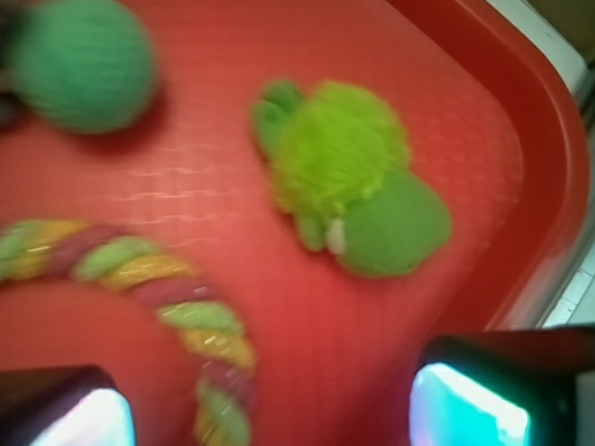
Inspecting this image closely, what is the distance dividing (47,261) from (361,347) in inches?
4.31

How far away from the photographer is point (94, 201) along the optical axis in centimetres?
12.5

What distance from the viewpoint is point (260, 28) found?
5.67 inches

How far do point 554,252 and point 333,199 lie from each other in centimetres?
8.8

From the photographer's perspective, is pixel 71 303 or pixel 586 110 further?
pixel 586 110

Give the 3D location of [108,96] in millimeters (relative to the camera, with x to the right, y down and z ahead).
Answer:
(-54, -36, 105)

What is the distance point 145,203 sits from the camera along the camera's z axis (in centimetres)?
12.8

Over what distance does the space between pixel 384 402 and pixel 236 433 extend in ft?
0.18

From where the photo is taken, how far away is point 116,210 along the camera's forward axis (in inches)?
4.94

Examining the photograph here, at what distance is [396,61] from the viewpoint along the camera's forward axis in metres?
0.15

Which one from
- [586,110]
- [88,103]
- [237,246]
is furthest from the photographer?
[586,110]

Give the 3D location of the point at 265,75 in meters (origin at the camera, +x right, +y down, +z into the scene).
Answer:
(-0.012, -0.055, 0.142)

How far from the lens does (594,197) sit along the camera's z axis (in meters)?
0.16

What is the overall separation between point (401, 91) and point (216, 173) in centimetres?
7.9

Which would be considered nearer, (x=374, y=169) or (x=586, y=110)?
(x=374, y=169)

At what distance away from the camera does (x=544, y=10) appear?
181 mm

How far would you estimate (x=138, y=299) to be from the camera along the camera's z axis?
119 millimetres
